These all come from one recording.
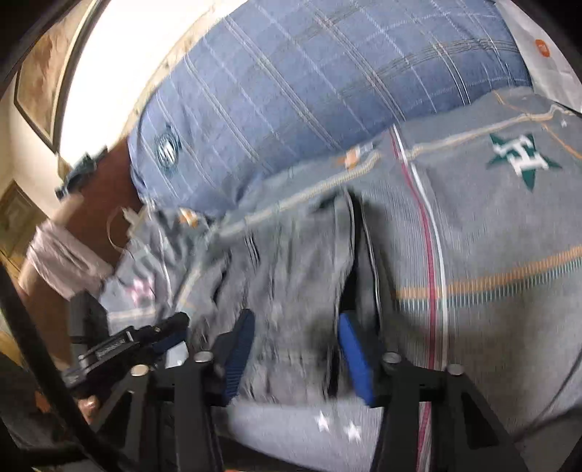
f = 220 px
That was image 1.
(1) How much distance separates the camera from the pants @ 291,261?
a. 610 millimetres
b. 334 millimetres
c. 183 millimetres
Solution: c.
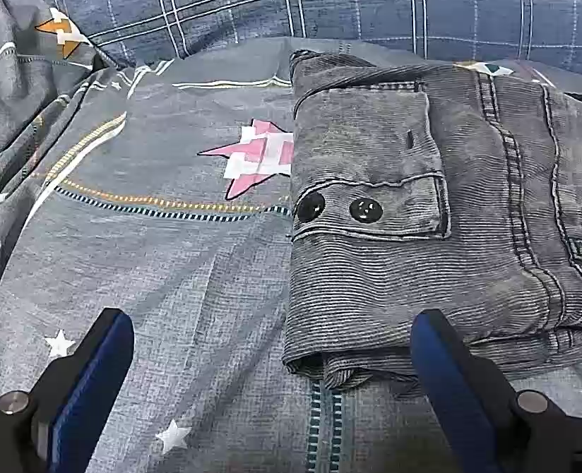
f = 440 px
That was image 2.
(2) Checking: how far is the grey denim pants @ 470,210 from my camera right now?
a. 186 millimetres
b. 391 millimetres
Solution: a.
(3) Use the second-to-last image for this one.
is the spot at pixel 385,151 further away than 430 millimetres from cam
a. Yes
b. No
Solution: b.
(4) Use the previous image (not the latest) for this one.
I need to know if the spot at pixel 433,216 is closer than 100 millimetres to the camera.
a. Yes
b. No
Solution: b.
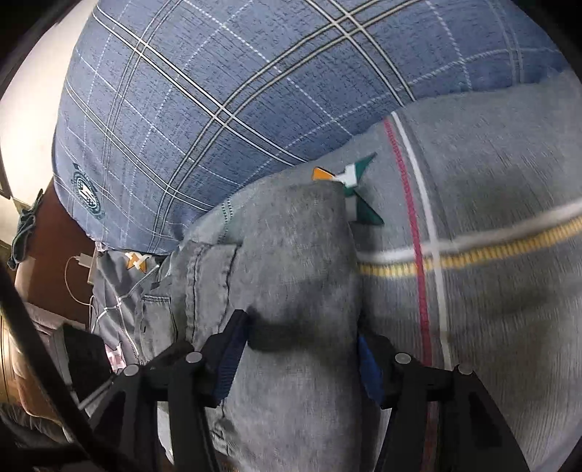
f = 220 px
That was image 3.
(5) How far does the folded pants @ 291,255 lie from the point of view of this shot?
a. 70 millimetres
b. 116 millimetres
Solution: b.
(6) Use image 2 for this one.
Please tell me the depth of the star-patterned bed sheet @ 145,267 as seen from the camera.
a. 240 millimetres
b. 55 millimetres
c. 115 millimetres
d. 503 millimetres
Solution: a.
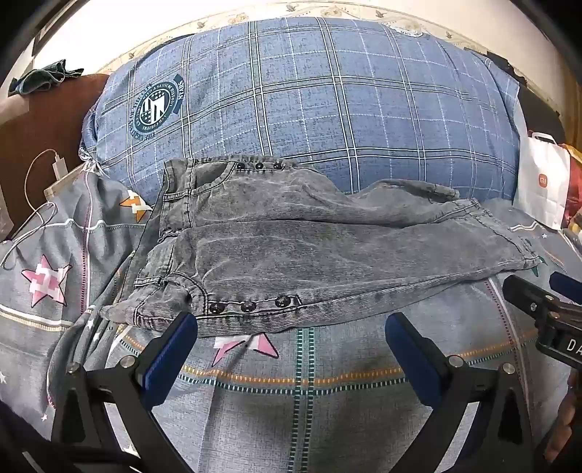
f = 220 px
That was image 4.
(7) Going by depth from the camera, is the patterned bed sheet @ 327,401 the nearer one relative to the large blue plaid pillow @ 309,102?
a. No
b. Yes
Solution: b.
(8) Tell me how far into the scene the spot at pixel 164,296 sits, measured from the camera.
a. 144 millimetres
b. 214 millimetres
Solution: b.
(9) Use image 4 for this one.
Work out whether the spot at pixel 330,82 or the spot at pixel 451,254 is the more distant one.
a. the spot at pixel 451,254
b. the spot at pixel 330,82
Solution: b.
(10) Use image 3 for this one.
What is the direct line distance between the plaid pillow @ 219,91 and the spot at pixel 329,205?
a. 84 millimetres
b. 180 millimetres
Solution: b.
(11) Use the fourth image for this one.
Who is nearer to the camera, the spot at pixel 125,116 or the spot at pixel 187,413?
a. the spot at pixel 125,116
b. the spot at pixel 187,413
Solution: b.
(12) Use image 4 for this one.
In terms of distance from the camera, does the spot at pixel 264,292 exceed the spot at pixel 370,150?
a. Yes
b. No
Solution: b.
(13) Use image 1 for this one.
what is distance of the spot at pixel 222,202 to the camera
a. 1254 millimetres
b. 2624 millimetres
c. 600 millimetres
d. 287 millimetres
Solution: c.
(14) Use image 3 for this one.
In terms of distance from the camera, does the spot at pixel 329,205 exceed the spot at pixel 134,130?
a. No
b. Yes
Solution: a.
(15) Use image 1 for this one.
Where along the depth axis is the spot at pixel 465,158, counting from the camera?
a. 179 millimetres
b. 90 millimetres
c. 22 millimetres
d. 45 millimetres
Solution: a.
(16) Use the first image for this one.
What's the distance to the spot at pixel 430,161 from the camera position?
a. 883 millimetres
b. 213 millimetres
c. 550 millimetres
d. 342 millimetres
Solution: b.
